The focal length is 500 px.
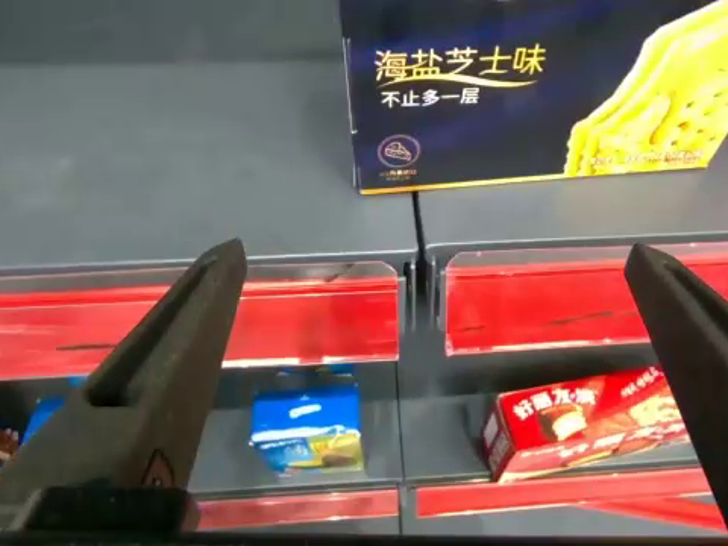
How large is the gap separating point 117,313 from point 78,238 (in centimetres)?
3.7

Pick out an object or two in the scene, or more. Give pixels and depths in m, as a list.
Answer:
- dark blue cracker box (558, 91): 0.178 m

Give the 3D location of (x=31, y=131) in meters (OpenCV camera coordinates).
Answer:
(-0.158, -0.068, 0.249)

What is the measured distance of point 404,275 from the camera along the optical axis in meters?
0.204

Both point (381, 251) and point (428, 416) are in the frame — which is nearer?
point (381, 251)

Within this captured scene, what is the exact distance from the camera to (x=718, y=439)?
83mm

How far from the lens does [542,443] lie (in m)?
0.436

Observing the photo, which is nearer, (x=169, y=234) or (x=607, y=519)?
(x=169, y=234)

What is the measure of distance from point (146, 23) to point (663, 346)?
0.315 metres

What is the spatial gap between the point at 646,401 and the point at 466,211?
358mm

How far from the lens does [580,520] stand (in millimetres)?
528

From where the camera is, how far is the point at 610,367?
515 mm

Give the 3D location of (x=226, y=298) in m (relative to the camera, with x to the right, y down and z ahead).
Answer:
(-0.030, 0.006, 0.114)

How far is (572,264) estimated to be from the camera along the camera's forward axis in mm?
193

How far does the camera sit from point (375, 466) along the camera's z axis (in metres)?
0.537

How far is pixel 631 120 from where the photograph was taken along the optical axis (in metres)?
0.190

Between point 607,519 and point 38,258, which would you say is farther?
point 607,519

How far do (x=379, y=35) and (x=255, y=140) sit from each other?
10.0 cm
